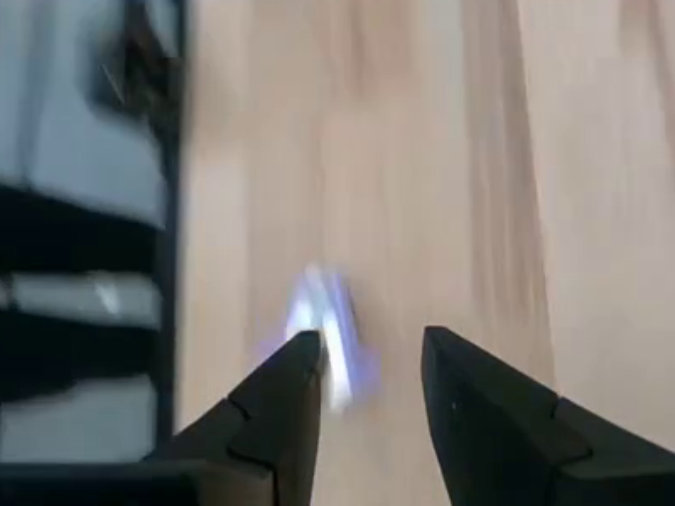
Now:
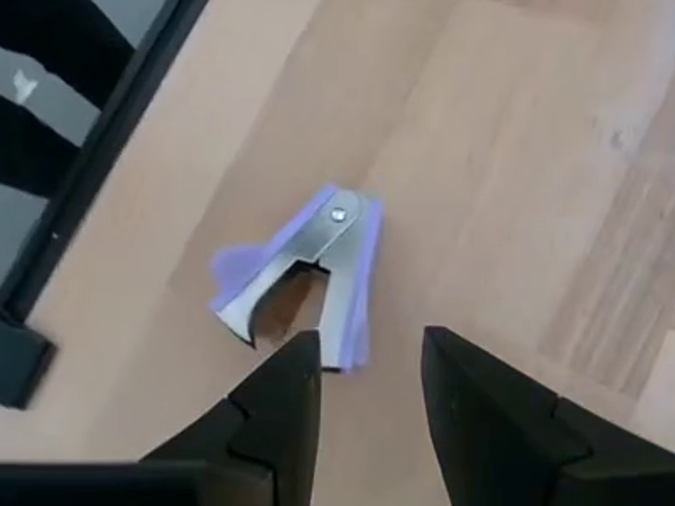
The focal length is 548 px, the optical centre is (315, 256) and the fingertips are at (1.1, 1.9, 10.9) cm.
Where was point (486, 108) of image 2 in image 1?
[371, 179]
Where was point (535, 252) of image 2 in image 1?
[443, 257]
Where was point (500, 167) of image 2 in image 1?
[396, 213]
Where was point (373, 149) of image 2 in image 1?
[319, 237]
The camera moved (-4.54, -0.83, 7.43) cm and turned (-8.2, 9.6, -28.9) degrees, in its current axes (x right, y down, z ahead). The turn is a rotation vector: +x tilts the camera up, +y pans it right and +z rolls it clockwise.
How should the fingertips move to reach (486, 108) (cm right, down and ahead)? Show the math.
Match in image 1: (371, 179)
Lens distortion: small
With the camera's turn undone = (371, 179) rotated by (8.2, -9.6, 28.9) degrees = (333, 116)
Shift in x = 333 - 486 = -153 px
Pixels from centre = 333 - 315 = 18 px
Depth = (focal length × move right - pixels from centre × move ahead) / shift = (548 × (-4.54) - 18 × 7.43) / (-153) = (-2487.92 - 133.74) / (-153) = -2621.66 / (-153) = 17.1 cm
Right of the camera = (x - centre x) × depth / focal length = (486 - 315) × 17.1 / 548 = 5.3 cm
Down from the camera = (y - centre y) × depth / focal length = (108 - 256) × 17.1 / 548 = -4.6 cm
Offset = (right, down, depth) - fingertips = (5.3, -4.6, 17.1) - (1.1, 1.9, 10.9) = (4.2, -6.5, 6.2) cm
Between the fingers? no
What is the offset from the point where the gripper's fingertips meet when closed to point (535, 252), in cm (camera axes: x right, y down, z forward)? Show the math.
Match in image 1: (443, 257)
Lens distortion: small
With the camera's turn undone = (443, 257) rotated by (8.2, -9.6, 28.9) degrees = (356, 220)
Shift in x = 356 - 535 = -179 px
Pixels from centre = 356 - 315 = 41 px
Depth = (focal length × move right - pixels from centre × move ahead) / shift = (548 × (-4.54) - 41 × 7.43) / (-179) = (-2487.92 - 304.63) / (-179) = -2792.55 / (-179) = 15.6 cm
Right of the camera = (x - centre x) × depth / focal length = (535 - 315) × 15.6 / 548 = 6.3 cm
Down from the camera = (y - centre y) × depth / focal length = (252 - 256) × 15.6 / 548 = -0.1 cm
Offset = (right, down, depth) - fingertips = (6.3, -0.1, 15.6) - (1.1, 1.9, 10.9) = (5.2, -2.0, 4.7) cm
Between the fingers? no
